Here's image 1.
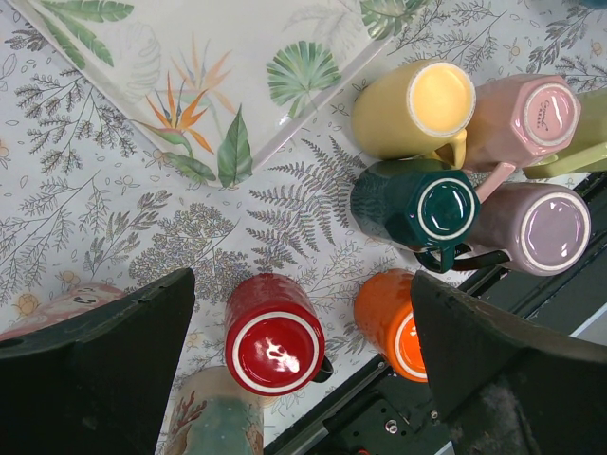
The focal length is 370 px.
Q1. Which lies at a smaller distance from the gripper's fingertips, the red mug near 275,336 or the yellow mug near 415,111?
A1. The red mug.

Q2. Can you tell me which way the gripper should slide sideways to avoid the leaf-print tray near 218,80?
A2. Right.

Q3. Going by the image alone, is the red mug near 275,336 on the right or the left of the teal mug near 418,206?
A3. Left.

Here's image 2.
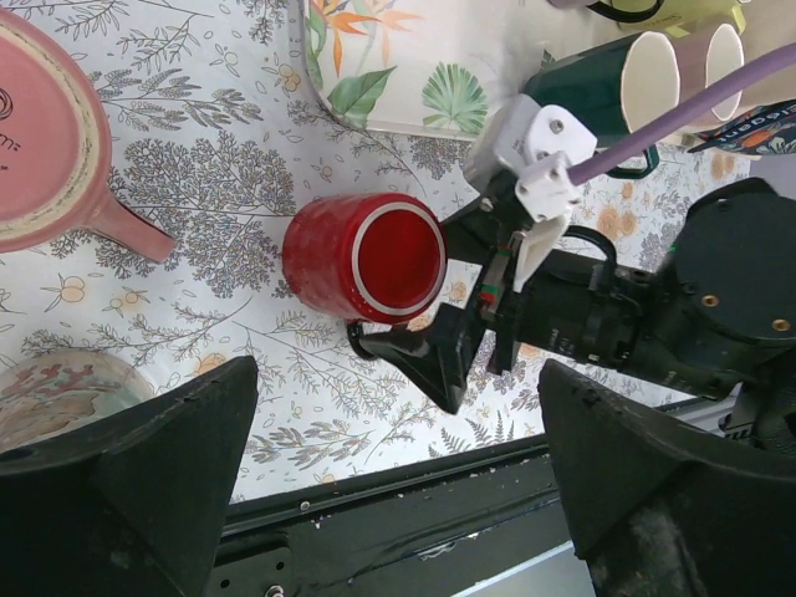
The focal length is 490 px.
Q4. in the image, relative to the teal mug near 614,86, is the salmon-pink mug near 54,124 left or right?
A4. Left.

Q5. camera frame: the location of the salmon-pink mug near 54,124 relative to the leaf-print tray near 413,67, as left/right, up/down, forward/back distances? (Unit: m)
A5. 0.134 m left, 0.123 m down, 0.212 m back.

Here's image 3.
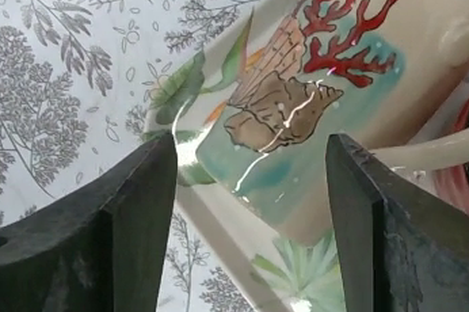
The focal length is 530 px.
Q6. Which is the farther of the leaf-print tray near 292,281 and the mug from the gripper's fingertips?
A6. The leaf-print tray.

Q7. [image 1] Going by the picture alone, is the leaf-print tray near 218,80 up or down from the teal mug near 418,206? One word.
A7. Up.

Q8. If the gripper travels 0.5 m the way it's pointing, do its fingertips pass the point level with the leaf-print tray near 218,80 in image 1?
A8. Yep.

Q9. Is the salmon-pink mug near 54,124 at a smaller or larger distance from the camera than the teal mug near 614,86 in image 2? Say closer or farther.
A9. Closer.

